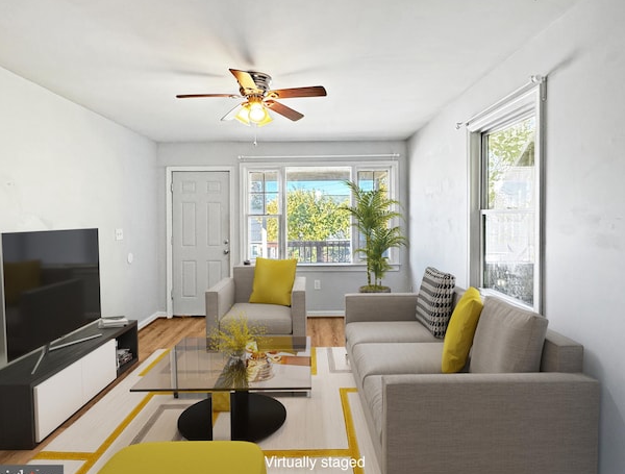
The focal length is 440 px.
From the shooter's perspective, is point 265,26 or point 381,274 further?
point 381,274

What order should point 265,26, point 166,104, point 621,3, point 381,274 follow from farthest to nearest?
point 381,274 → point 166,104 → point 265,26 → point 621,3

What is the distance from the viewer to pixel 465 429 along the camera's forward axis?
180 centimetres

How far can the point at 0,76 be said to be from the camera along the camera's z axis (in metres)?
2.95

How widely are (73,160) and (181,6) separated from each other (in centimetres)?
229

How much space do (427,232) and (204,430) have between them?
318 centimetres

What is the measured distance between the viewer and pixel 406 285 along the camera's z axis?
19.1 feet

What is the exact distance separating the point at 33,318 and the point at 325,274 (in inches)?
143

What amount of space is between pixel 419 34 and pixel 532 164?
1048 millimetres

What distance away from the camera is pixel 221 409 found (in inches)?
112

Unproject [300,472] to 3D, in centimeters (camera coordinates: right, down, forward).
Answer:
(-6, 120, 221)

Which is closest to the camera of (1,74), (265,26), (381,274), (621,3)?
(621,3)

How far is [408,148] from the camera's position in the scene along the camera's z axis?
5.69m

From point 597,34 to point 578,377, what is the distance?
1521mm

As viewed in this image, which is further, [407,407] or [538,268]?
[538,268]

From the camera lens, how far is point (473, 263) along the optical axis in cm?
346

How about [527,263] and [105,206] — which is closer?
[527,263]

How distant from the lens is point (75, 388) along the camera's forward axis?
285 centimetres

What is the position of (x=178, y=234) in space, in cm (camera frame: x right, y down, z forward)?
(-180, -3, 586)

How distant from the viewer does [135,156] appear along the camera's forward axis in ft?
17.0

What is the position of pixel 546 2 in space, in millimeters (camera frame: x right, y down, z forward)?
(1134, -1136, 2109)

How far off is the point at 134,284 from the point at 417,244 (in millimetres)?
3379

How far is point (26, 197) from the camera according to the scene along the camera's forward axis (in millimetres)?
3203
